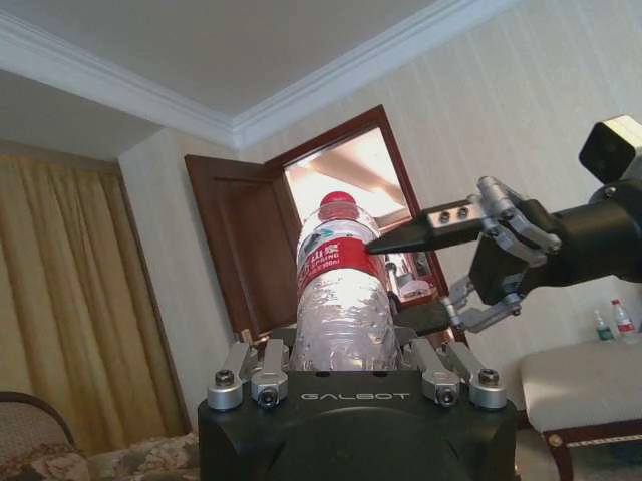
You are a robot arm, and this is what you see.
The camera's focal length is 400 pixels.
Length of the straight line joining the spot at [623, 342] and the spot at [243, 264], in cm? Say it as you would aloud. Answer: One hundred ninety-three centimetres
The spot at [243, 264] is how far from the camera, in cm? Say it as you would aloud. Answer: Two hundred twenty-one centimetres
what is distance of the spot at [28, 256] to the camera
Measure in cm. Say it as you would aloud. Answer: Two hundred fourteen centimetres
